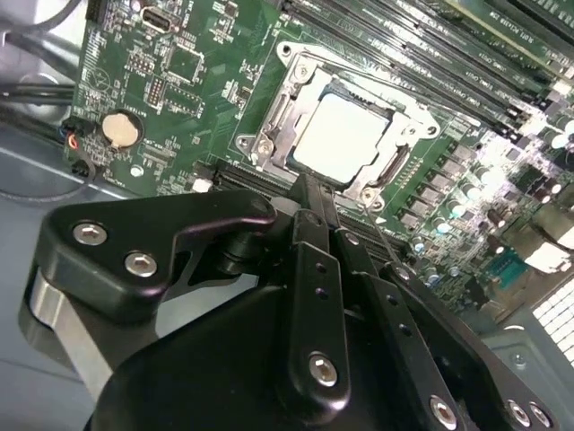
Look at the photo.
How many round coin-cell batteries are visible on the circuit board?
One battery.
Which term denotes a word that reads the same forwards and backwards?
A palindrome.
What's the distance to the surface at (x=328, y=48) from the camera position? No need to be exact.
18 centimeters
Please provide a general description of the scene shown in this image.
A black mechanical hand with several jointed fingers extends over a green computer circuit board. The board holds a processor in a metal socket frame, long memory slots and many small components. It appears to be mounted inside a grey metal enclosure, with some dark cables at the left.
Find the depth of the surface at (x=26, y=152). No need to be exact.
22 centimeters
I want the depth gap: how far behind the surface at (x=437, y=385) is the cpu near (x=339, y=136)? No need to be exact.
13 centimeters
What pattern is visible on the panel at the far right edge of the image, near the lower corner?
The panel bears a grid pattern of light cells separated by darker lines.
